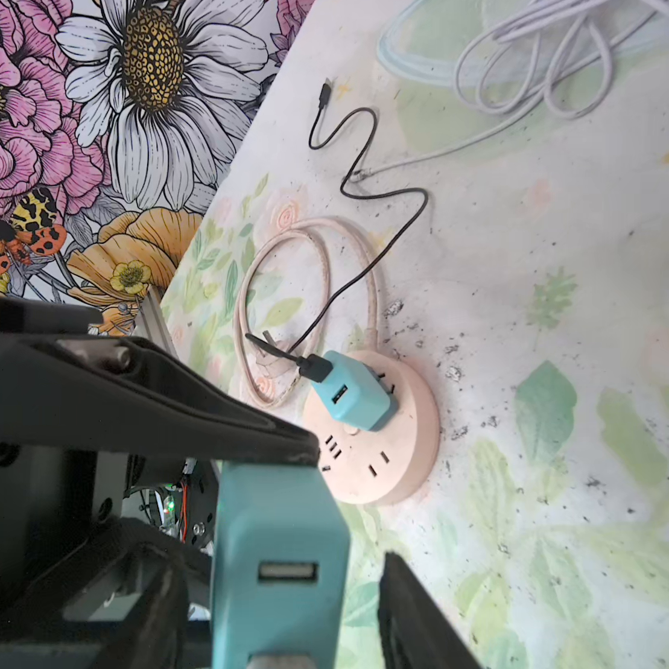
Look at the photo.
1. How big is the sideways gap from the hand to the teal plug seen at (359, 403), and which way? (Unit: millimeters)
right 48
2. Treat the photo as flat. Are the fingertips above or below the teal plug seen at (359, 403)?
Below
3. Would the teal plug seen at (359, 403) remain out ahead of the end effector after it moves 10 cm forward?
Yes
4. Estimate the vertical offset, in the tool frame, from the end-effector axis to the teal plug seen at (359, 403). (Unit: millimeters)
down 48
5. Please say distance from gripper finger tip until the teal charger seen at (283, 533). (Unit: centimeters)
2.1
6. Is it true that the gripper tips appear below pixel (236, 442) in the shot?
Yes
